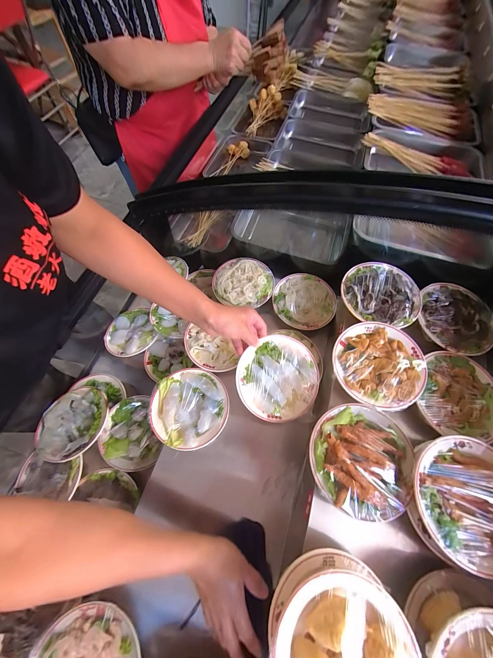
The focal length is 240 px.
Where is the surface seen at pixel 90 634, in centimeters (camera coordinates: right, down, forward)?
(-22.5, 44.1, 35.0)

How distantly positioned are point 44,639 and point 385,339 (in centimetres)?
68.4

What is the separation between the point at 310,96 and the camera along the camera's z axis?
3.332ft

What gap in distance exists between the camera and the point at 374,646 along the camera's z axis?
0.828 feet

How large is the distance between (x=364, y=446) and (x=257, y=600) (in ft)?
0.90

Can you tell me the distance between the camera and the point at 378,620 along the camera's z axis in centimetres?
27.4

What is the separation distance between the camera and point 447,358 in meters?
0.43

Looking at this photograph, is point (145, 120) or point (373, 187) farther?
point (145, 120)

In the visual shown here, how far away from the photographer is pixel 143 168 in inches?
33.82

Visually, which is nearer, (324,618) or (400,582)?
(324,618)

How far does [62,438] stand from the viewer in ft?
1.66

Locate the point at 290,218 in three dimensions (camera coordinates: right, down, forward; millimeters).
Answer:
(127, -320, 706)

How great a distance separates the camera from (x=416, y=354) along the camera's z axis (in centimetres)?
41.9

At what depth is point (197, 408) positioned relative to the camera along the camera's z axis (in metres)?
0.48

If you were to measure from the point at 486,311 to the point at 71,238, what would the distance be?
0.70 meters

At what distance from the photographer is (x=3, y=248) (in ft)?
0.62

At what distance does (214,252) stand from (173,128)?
0.47 metres

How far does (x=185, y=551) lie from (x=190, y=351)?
32.1cm

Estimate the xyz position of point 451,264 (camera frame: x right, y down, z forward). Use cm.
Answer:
(40.9, -12.8, 48.5)

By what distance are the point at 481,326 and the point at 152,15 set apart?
3.494ft

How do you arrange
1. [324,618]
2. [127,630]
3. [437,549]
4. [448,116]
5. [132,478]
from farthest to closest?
[448,116]
[132,478]
[127,630]
[437,549]
[324,618]

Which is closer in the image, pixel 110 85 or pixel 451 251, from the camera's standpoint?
pixel 451 251

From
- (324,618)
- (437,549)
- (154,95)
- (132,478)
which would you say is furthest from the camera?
(154,95)
